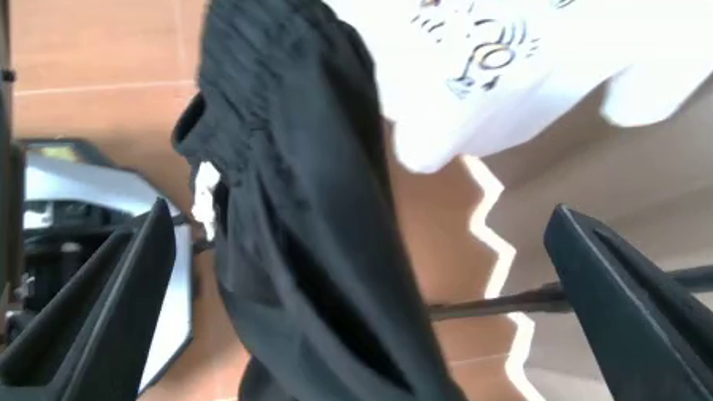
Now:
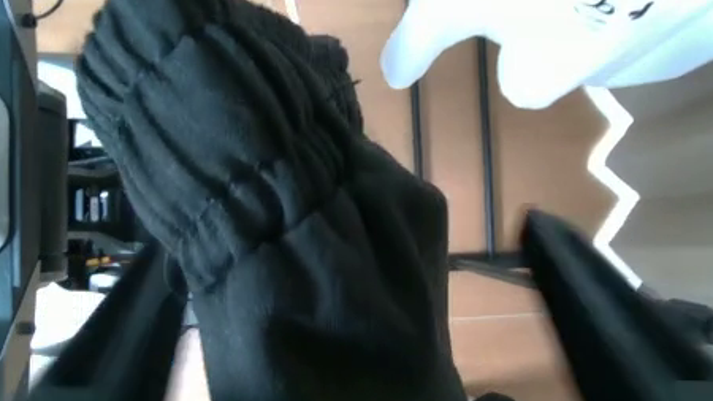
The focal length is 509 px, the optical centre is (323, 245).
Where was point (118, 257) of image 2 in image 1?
hidden
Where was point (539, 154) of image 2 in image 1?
[431, 220]
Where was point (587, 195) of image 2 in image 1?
[473, 256]
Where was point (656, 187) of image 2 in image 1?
[527, 238]
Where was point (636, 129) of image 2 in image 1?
[505, 192]
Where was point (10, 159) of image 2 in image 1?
out of view
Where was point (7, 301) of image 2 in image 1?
out of view
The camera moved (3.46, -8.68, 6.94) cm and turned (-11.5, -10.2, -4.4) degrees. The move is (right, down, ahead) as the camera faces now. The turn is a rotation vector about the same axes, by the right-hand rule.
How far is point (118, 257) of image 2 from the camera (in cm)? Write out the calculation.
Match in image 1: hidden, so can't triangulate
Estimated depth ≈ 96.1 cm
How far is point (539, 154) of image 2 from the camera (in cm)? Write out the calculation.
Match in image 1: (431, 220)
Lens distortion: small
Corrected for the turn = (431, 220) rotated by (11.5, 10.2, 4.4) degrees = (542, 123)
Parallax in y = 123 - 154 = -31 px
Pixels from centre = 123 - 245 = -122 px
Depth = (focal length × move down - pixels from centre × move ahead) / parallax = (509 × (-8.68) - (-122) × 6.94) / (-31) = (-4418.12 - (-846.68)) / (-31) = -3571.44 / (-31) = 115.2 cm
